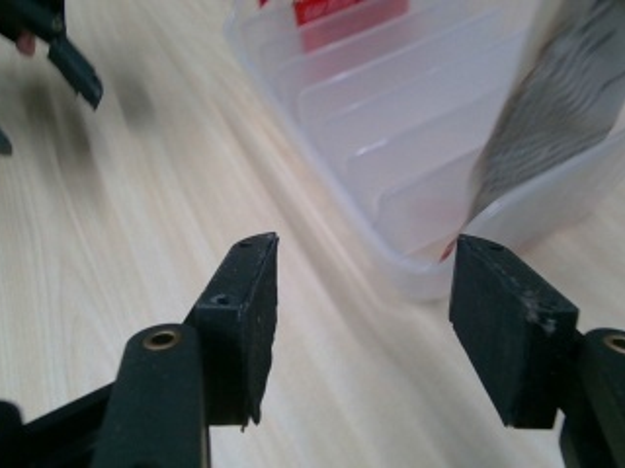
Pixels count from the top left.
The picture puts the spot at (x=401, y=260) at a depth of 16.5 centimetres.
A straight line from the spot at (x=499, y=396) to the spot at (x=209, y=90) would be 30.0 centimetres long.
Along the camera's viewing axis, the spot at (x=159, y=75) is 33.9 centimetres out.
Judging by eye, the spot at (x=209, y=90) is 32.0 centimetres from the camera.
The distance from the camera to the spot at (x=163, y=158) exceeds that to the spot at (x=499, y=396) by 21.0 centimetres.
